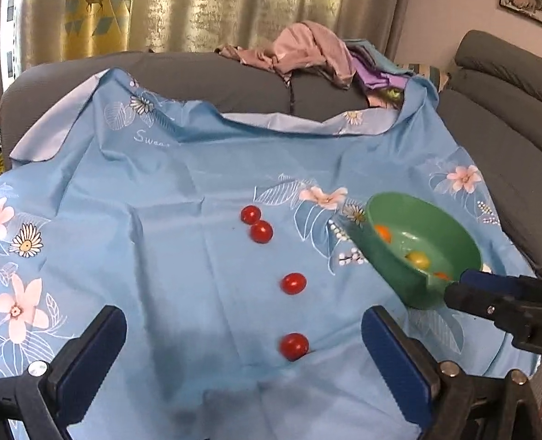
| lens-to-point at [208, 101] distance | 62 cm |
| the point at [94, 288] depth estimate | 27 cm |
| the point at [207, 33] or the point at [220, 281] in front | The point at [220, 281] |
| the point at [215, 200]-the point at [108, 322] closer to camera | The point at [108, 322] |
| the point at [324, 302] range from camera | 33 cm |
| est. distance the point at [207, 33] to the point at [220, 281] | 100 cm |
